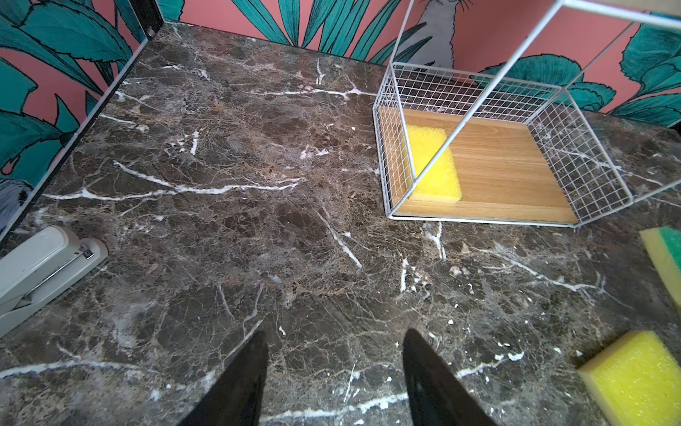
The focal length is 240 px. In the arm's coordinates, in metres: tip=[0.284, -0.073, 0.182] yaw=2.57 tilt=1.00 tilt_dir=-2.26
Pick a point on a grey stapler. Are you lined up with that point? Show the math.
Grey stapler: at (53, 259)
Where the gripper would land if lowered straight down: (301, 350)
Error right in the image ≈ -0.220 m
Error up in the image ≈ 0.065 m
Image right, in the arm's axes = (cos(yaw), sin(yaw)) = (cos(2.57), sin(2.57)) = (-0.841, 0.541)
Image up, in the arm's axes = (-sin(yaw), cos(yaw)) = (-0.541, -0.841)
Move = error right · image right + error up · image up = -0.220 · (-0.841, 0.541) + 0.065 · (-0.541, -0.841) = (0.150, -0.174) m
Target = tip + move = (0.284, -0.073) + (0.150, -0.174) = (0.434, -0.247) m
Length of the move = √(0.150² + (-0.174)²) = 0.230 m
Lined up (within 0.02 m)? 0.230 ≥ 0.02, so no
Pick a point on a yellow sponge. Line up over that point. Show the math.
Yellow sponge: at (438, 188)
Where the gripper would land if lowered straight down: (301, 350)
Error right in the image ≈ 0.169 m
Error up in the image ≈ 0.173 m
Image right, in the arm's axes = (cos(yaw), sin(yaw)) = (cos(2.57), sin(2.57)) = (-0.841, 0.541)
Image up, in the arm's axes = (-sin(yaw), cos(yaw)) = (-0.541, -0.841)
Move = error right · image right + error up · image up = 0.169 · (-0.841, 0.541) + 0.173 · (-0.541, -0.841) = (-0.236, -0.054) m
Target = tip + move = (0.284, -0.073) + (-0.236, -0.054) = (0.048, -0.127) m
Length of the move = √((-0.236)² + (-0.054)²) = 0.242 m
Lined up before moving (within 0.02 m)? 0.242 ≥ 0.02, so no
